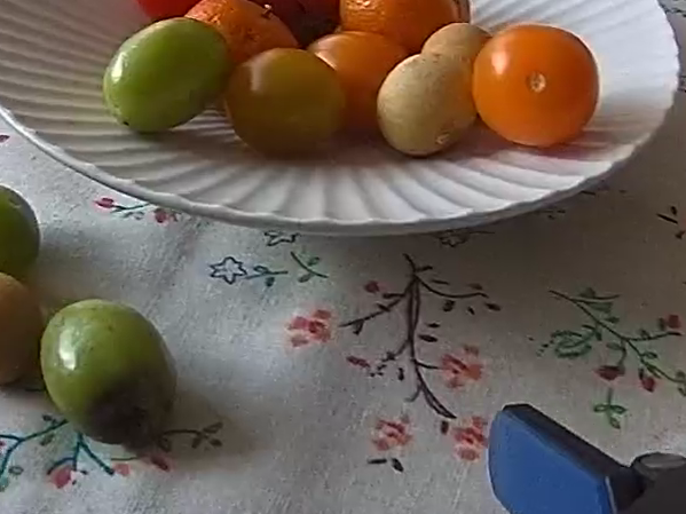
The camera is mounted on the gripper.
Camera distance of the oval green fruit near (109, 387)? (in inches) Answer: 6.5in.
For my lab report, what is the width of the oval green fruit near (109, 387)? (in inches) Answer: 1.1in.
